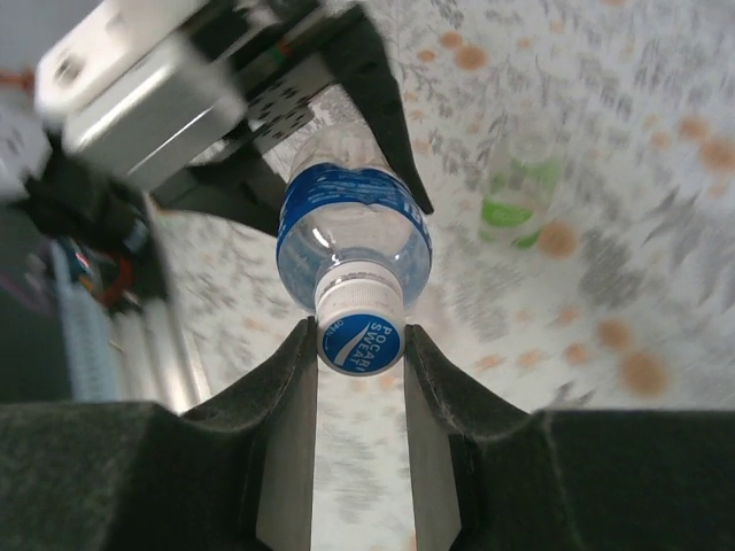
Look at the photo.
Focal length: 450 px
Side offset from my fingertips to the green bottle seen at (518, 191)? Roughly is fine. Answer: 12cm to the right.
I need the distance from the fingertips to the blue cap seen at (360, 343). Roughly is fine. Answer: 1cm.
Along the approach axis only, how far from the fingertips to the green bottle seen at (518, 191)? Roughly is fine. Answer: 20cm.
